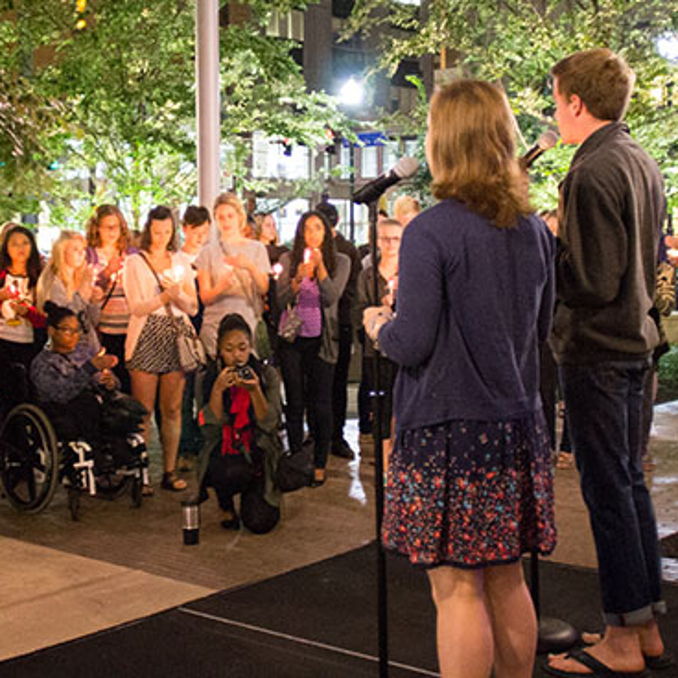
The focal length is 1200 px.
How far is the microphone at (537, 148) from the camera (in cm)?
442.2
